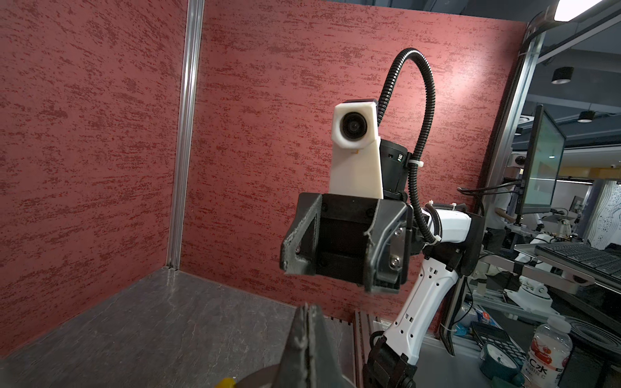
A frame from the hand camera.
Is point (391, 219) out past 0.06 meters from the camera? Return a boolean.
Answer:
True
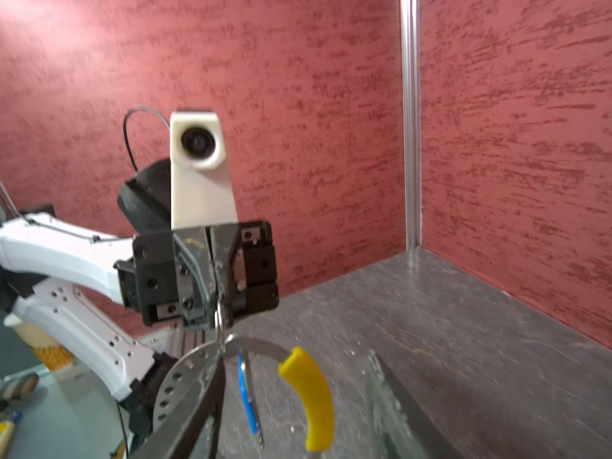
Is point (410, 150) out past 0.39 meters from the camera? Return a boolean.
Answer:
True
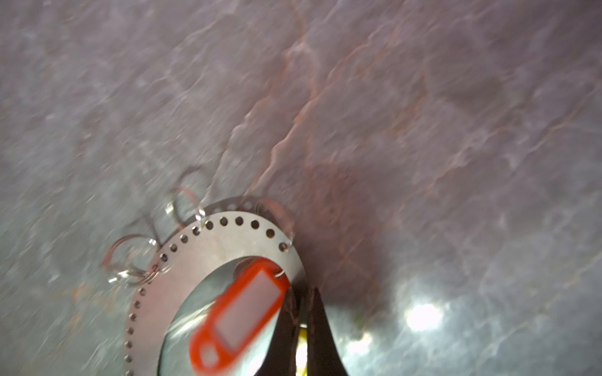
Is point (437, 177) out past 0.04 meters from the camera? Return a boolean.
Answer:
True
